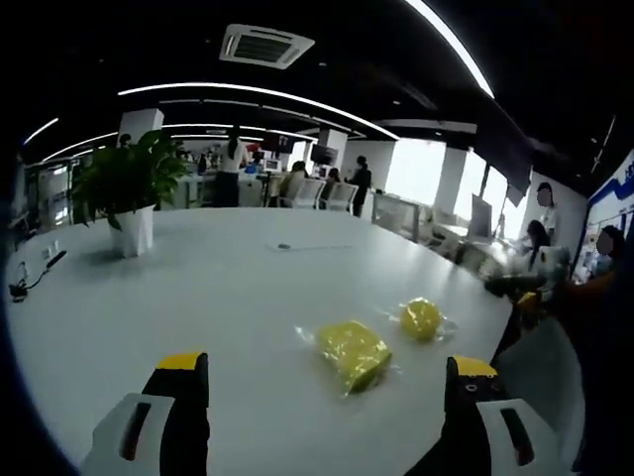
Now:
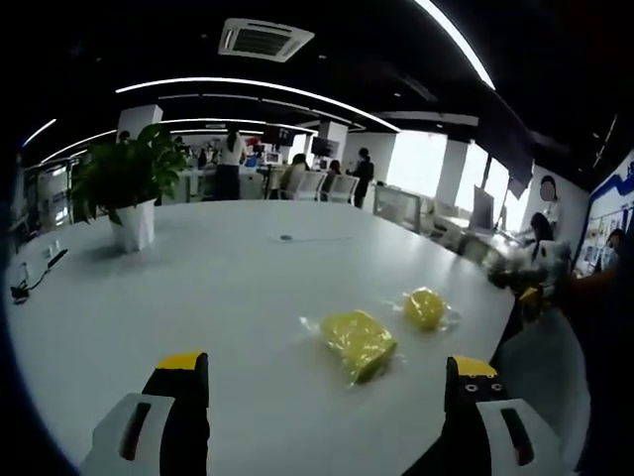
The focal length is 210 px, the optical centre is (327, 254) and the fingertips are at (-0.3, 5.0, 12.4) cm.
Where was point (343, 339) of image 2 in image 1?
[338, 349]
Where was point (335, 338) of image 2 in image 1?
[330, 348]
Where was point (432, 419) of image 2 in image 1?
[430, 424]
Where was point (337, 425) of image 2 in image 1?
[331, 434]
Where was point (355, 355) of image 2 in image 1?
[349, 366]
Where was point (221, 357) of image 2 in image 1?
[219, 361]
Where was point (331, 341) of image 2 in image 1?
[326, 351]
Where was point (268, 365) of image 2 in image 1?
[264, 374]
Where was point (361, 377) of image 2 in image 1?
[355, 387]
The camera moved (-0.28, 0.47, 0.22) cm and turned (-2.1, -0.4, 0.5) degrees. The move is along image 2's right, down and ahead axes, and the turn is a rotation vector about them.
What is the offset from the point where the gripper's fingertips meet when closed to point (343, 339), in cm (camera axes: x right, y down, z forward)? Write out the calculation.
Same point in image 1: (338, 349)
Lens distortion: small
Without the rotation = (338, 349) rotated by (2.1, 0.4, -0.5) degrees = (340, 340)
Shift in x = 340 - 343 = -3 px, too small to triangulate
Estimated depth ≈ 24.3 cm
Right of the camera ≈ 2.0 cm
Down from the camera ≈ 10.4 cm
Offset = (right, down, depth) - fingertips = (2.0, 10.4, 24.3) - (-0.3, 5.0, 12.4) = (2.3, 5.4, 11.9) cm
Between the fingers? no
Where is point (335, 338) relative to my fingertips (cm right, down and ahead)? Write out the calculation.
Same point in image 1: (330, 348)
Lens distortion: small
Without the rotation = (330, 348) rotated by (2.1, 0.4, -0.5) degrees = (332, 339)
Shift in x = 332 - 335 = -3 px, too small to triangulate
Estimated depth ≈ 24.3 cm
Right of the camera ≈ 1.0 cm
Down from the camera ≈ 10.3 cm
Offset = (right, down, depth) - fingertips = (1.0, 10.3, 24.3) - (-0.3, 5.0, 12.4) = (1.3, 5.3, 11.9) cm
Between the fingers? no
